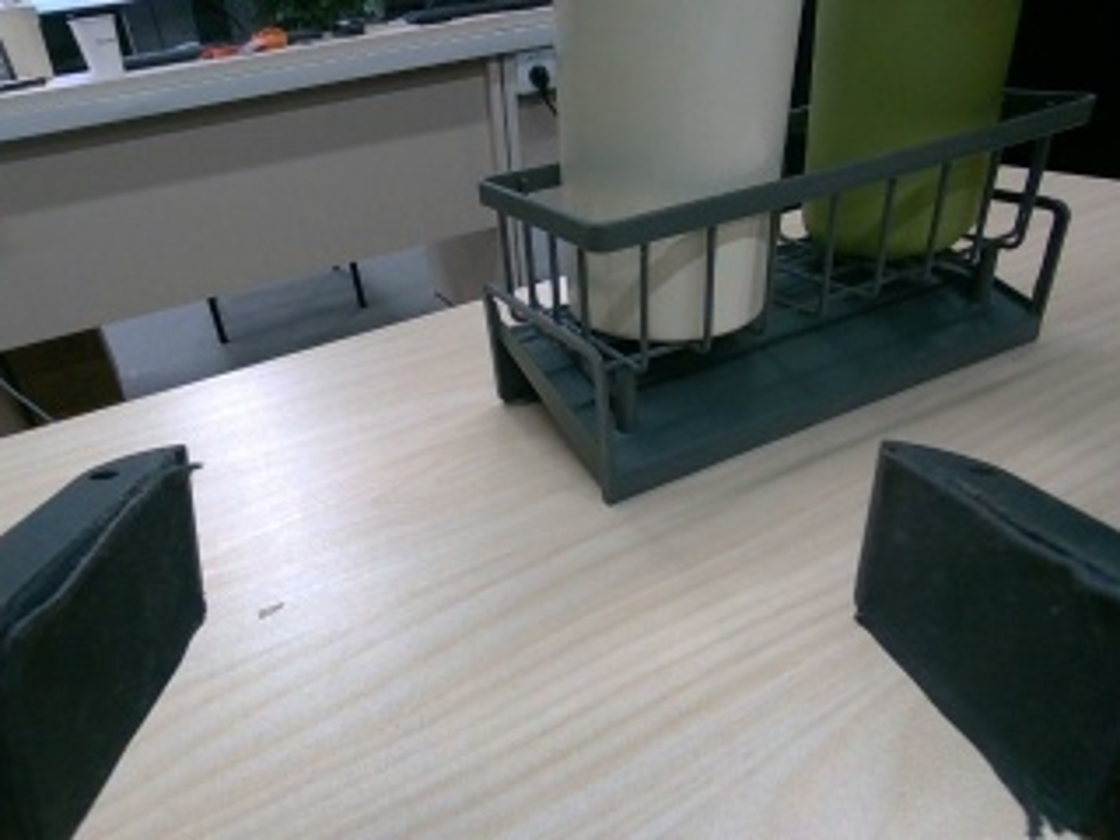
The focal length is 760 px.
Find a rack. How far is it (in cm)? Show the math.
Position in the image: (873, 323)
Opposite edges: (491, 348), (1058, 258)
Apparent size = sqrt((1058 - 491)^2 + (348 - 258)^2) = 574 px
Physical size ≈ 25.2 cm
Depth = focal length * physical size / apparent size = 760 * 25.2 / 574 = 33.4 cm
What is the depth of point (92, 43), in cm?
127.9
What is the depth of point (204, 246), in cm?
144.4
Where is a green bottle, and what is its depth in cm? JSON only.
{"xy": [908, 54], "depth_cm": 28.8}
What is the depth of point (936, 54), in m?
0.285
